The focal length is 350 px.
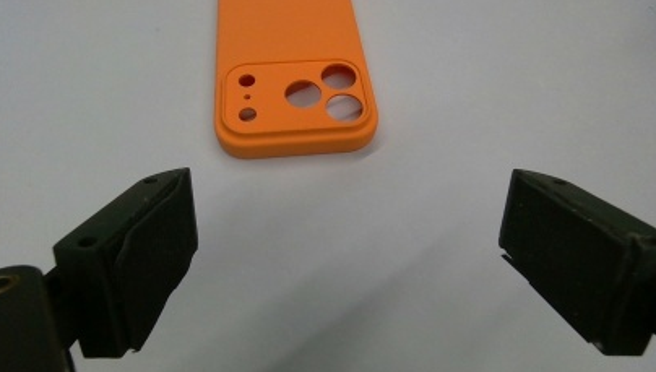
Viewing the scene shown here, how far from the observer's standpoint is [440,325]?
0.439 feet

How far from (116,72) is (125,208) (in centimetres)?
15.0

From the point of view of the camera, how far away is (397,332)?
0.132 m

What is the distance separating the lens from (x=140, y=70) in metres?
0.183

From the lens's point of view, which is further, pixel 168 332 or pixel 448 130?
pixel 448 130

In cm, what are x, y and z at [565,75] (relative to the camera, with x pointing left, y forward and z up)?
(-13.5, 19.9, 6.3)

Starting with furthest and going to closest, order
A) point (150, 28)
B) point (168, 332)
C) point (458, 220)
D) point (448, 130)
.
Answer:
point (150, 28), point (448, 130), point (458, 220), point (168, 332)

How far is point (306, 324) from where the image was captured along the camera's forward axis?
0.131 metres

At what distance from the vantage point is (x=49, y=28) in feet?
0.633

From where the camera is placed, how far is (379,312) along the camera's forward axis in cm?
13.4

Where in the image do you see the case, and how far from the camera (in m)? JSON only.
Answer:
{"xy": [294, 67], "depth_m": 0.172}

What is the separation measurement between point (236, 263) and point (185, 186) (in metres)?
0.066

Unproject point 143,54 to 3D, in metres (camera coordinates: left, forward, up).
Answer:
(0.099, 0.188, 0.071)

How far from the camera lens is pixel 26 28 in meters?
0.192

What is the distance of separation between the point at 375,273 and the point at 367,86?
3.44 inches

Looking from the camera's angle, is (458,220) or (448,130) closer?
(458,220)

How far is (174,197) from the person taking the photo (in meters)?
0.076

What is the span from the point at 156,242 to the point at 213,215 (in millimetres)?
81
